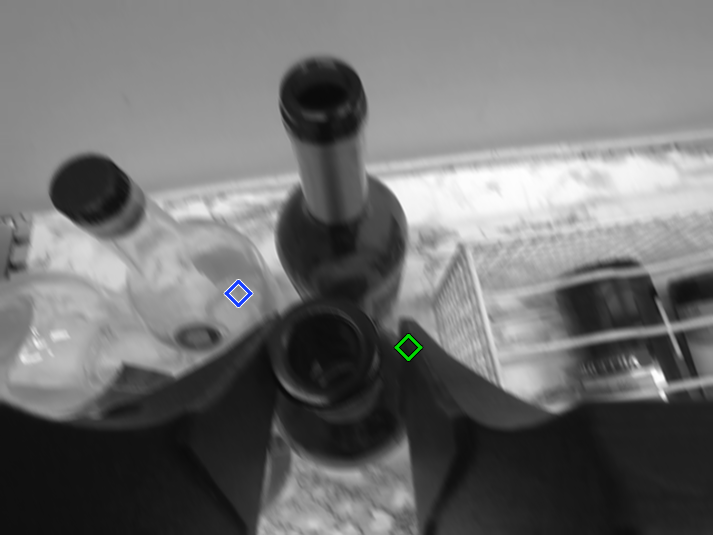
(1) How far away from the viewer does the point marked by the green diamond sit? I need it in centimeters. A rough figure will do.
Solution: 13 cm
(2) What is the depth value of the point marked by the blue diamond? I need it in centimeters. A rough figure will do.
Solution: 27 cm
